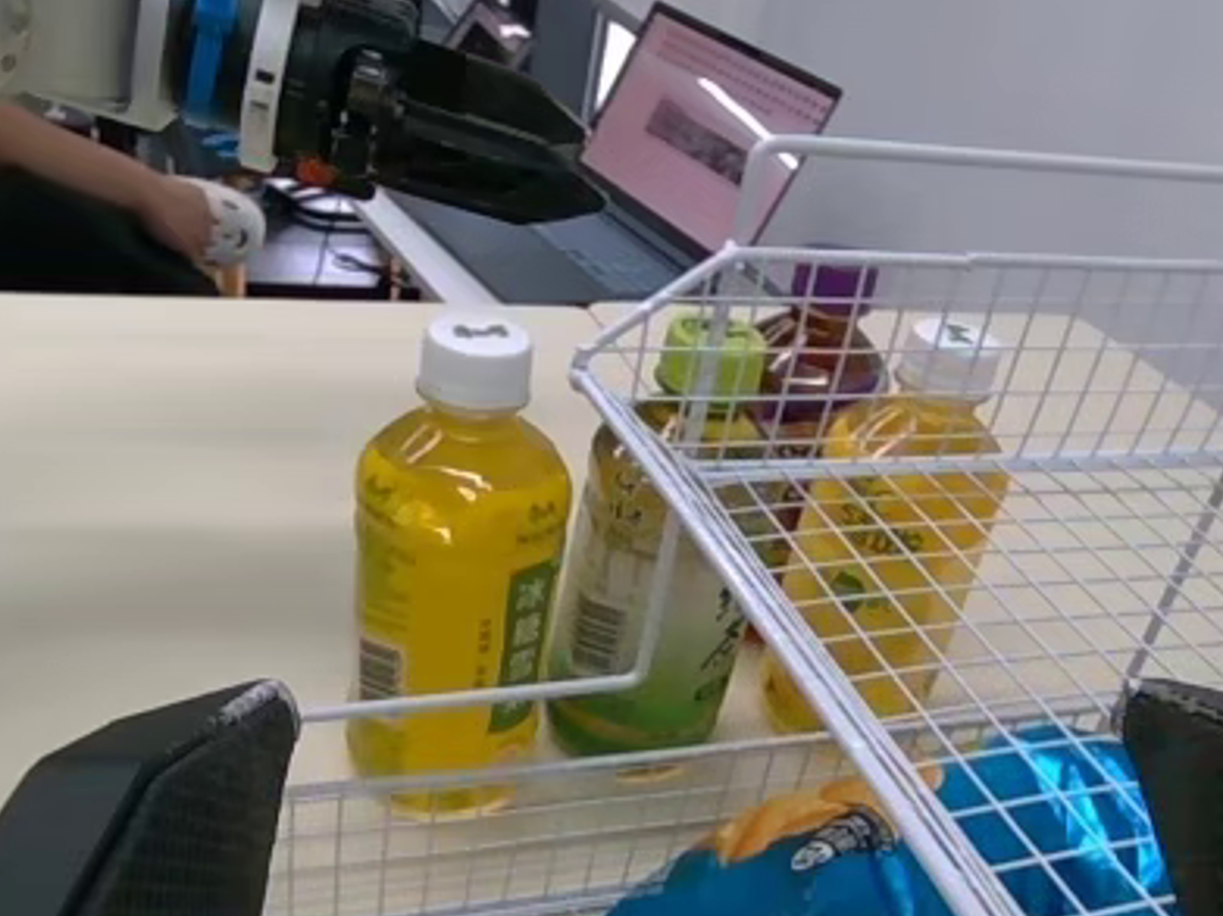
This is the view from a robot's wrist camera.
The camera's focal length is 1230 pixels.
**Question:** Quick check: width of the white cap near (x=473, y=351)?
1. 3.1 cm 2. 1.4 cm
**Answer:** 1. 3.1 cm

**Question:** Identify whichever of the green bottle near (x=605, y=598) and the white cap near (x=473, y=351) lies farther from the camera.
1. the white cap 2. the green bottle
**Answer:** 2. the green bottle

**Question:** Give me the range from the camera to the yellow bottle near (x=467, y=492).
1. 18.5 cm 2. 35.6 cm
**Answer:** 2. 35.6 cm

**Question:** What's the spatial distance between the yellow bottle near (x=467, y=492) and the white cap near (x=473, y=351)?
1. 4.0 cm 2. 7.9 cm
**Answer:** 1. 4.0 cm

